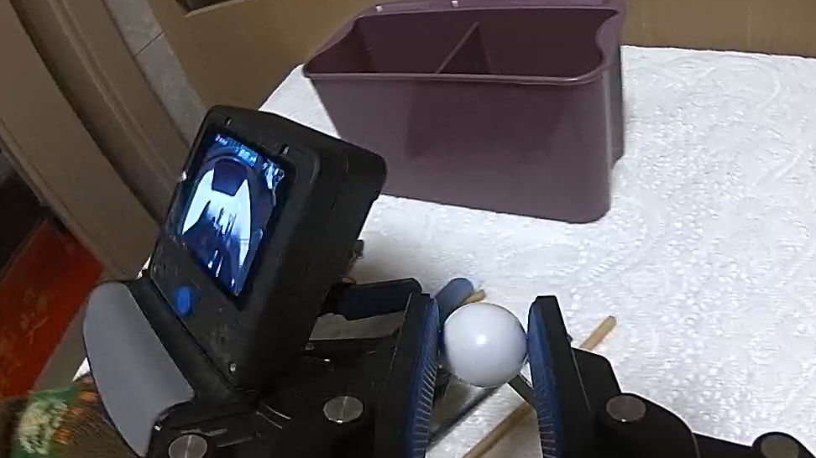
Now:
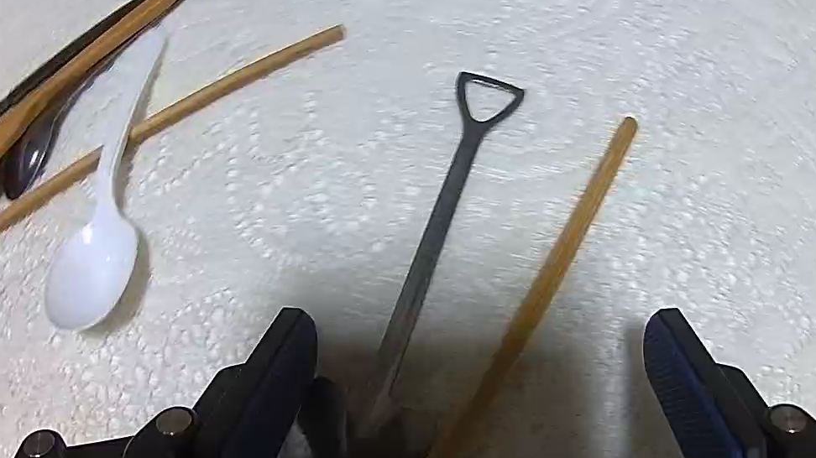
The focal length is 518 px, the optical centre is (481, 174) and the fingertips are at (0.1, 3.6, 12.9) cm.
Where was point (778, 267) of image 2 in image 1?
[774, 416]
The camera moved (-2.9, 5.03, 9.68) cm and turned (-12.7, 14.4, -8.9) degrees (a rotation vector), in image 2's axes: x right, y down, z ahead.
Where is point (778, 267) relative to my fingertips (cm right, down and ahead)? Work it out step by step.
Same point in image 1: (774, 416)
Lens distortion: too large to triangulate
Depth ≈ 14.3 cm
Right of the camera ≈ 9.4 cm
Down from the camera ≈ 2.9 cm
Offset = (right, down, depth) - fingertips = (9.4, 2.9, 14.3) - (0.1, 3.6, 12.9) = (9.3, -0.7, 1.4) cm
If I closed now, would that point be between the fingertips? no
